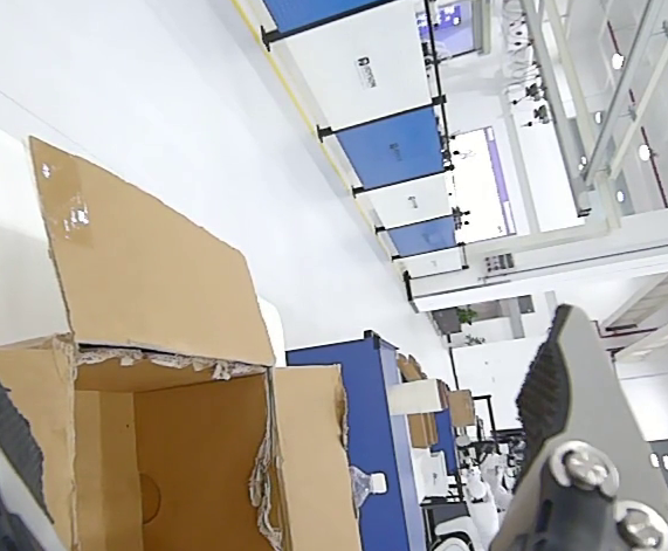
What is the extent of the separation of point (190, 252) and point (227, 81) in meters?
2.831

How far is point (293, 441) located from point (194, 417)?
107 mm

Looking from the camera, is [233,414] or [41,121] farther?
[41,121]

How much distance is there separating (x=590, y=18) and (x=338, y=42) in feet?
16.156

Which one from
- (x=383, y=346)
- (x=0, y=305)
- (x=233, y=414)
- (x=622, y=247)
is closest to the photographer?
(x=0, y=305)

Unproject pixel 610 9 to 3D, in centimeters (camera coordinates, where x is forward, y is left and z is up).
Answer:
(710.5, -335.3, 323.2)

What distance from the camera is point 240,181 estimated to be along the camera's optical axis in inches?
114.18

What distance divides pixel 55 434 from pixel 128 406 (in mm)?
340

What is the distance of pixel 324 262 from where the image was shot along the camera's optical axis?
4265 mm

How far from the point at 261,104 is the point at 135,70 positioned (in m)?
1.469

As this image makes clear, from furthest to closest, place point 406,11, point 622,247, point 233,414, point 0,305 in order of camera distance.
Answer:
point 622,247
point 406,11
point 233,414
point 0,305

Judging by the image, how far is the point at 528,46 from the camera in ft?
22.209

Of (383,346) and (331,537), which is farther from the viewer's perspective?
(383,346)

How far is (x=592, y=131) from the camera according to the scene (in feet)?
22.782

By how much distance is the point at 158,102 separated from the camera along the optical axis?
2222 millimetres

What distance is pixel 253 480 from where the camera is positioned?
1.752ft

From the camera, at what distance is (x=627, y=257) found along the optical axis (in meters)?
6.409

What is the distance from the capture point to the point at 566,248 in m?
6.636

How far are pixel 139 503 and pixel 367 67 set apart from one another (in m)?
4.168

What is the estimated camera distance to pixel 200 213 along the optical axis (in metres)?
2.422

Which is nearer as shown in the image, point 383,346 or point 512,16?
point 383,346

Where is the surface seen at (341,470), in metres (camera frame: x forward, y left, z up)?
(0.635, -0.008, -0.222)

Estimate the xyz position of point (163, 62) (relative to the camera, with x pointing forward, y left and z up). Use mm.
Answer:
(2324, 721, 905)
